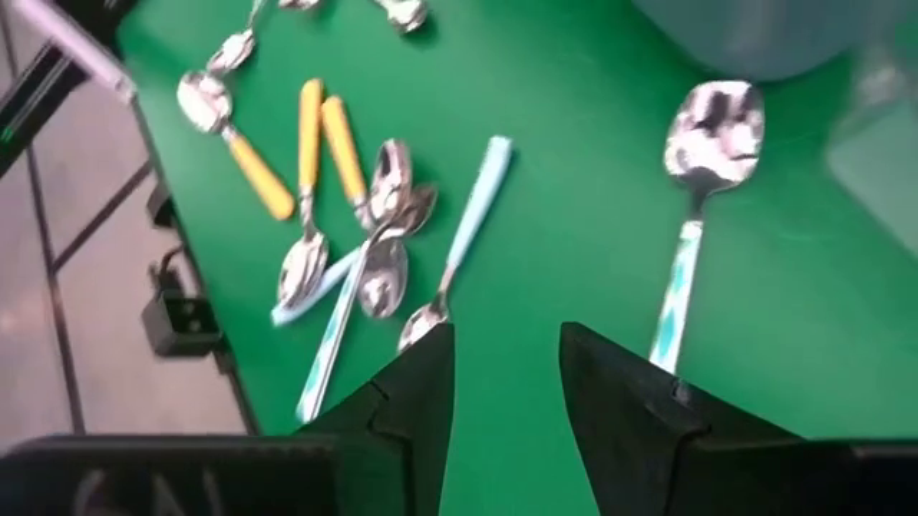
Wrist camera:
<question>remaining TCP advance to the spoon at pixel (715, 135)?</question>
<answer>14.6 centimeters</answer>
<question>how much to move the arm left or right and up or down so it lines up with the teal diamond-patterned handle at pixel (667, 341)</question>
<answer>right by 9.4 centimeters / down by 6.5 centimeters</answer>
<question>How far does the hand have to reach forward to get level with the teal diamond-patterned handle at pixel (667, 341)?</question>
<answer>11.0 centimeters</answer>
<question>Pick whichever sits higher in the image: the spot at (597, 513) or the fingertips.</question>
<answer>the fingertips</answer>
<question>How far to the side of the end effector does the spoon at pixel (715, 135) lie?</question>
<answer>right by 11.8 centimeters</answer>
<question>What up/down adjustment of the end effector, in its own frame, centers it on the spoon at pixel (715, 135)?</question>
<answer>up by 3.3 centimeters</answer>
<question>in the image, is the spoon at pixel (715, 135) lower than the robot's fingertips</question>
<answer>no</answer>
